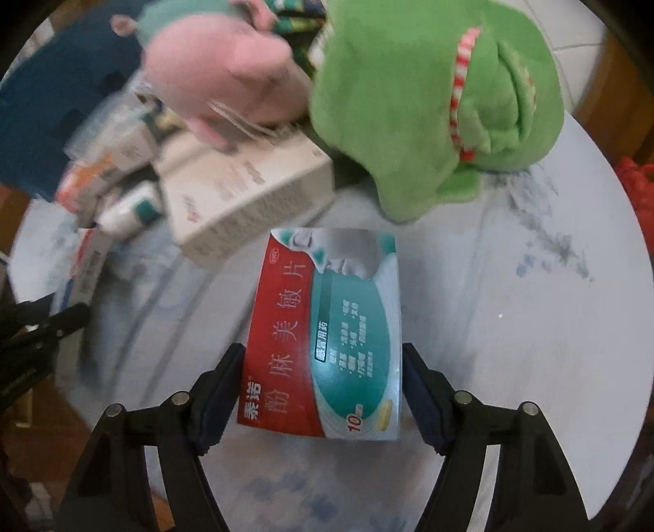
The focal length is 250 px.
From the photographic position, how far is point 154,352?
141 mm

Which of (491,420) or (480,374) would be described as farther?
(480,374)

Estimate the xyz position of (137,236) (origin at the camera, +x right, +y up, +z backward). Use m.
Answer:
(-0.165, 0.039, -0.181)

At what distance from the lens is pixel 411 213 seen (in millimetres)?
148

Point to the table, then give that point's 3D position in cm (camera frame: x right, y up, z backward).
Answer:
(510, 326), at (12.6, -3.1, -13.2)

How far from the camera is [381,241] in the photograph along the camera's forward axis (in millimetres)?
131

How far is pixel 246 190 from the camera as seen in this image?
140mm

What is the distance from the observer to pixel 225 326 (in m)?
0.15

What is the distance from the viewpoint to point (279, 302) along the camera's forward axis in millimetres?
118

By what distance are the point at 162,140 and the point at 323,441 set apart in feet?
0.82

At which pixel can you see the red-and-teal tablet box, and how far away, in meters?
(328, 332), 0.109 meters

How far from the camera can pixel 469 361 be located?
0.419 ft

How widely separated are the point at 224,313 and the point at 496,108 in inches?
8.00

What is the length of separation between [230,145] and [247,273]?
96mm

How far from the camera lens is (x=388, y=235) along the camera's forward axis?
132mm

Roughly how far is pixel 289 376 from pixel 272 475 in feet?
0.24

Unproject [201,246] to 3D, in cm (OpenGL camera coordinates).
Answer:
(-7.4, 2.1, -14.2)

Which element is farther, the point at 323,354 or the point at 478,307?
the point at 478,307
